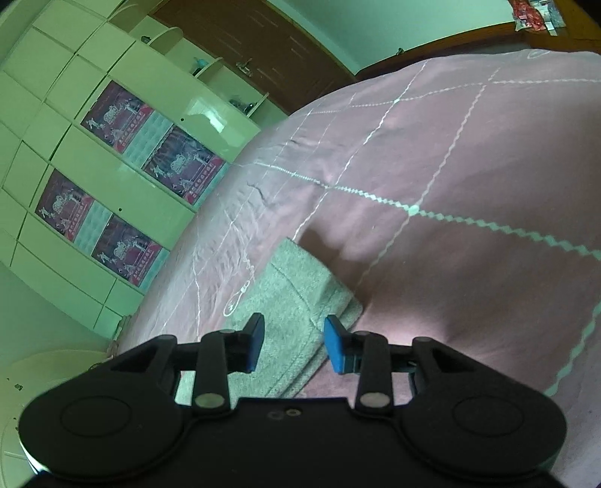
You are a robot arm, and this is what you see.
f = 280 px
Point to a bed, then give the depth in centimetres. It may not be in the frame, in which case answer none. (451,188), 18.2 cm
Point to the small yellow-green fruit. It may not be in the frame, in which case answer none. none
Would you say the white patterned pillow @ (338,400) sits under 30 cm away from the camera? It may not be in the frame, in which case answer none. none
